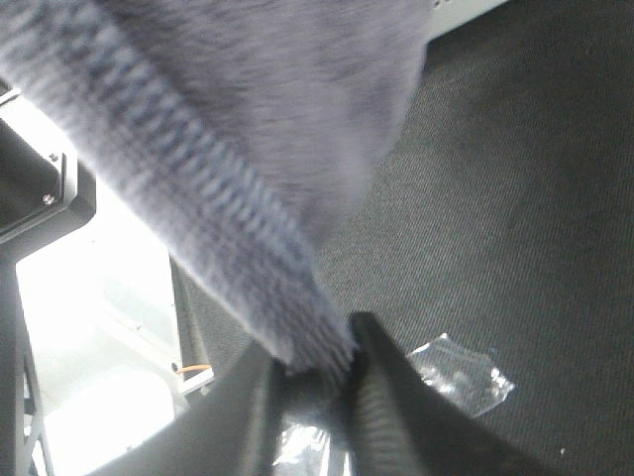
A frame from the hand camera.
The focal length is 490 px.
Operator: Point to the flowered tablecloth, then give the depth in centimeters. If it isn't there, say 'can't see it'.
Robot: can't see it
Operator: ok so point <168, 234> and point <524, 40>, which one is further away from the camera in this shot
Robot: Point <524, 40> is the farther one.
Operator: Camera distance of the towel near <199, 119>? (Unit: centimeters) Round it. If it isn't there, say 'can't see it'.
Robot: It's about 9 centimetres away.
